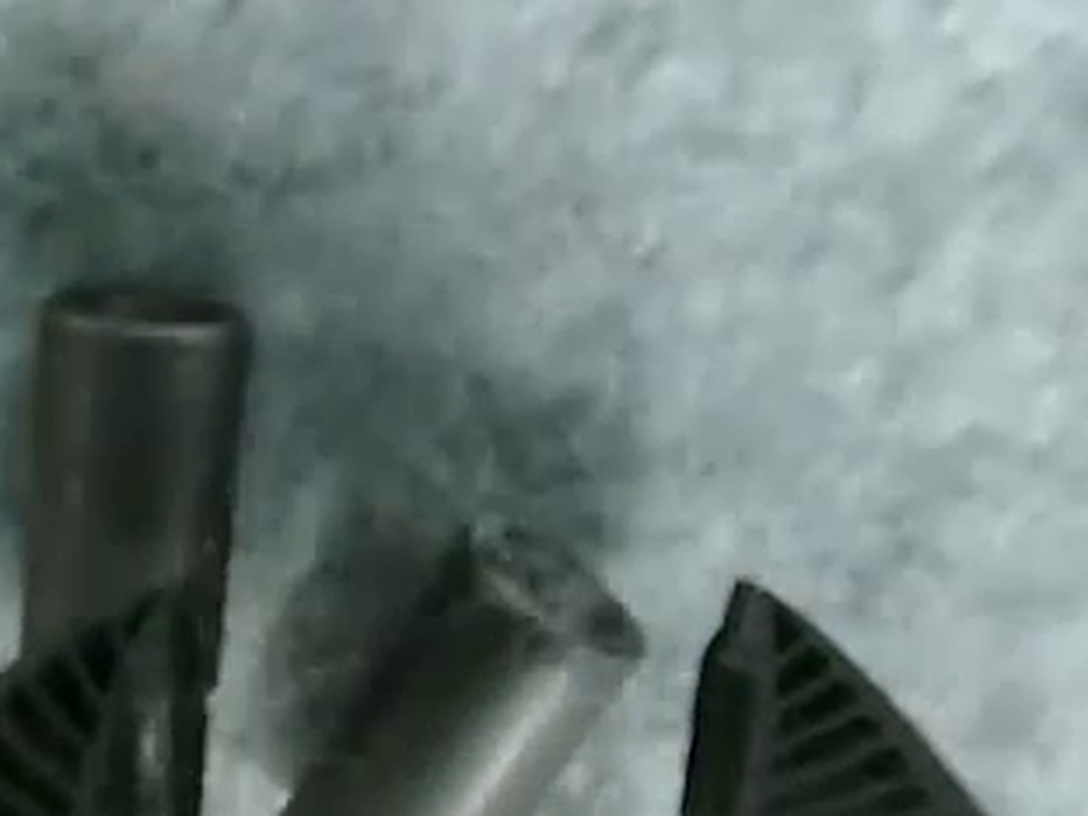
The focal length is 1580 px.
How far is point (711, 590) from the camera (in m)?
0.13
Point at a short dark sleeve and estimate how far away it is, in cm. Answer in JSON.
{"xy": [456, 740], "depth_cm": 12.6}
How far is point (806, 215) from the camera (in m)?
0.13
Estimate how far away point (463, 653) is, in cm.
12.7
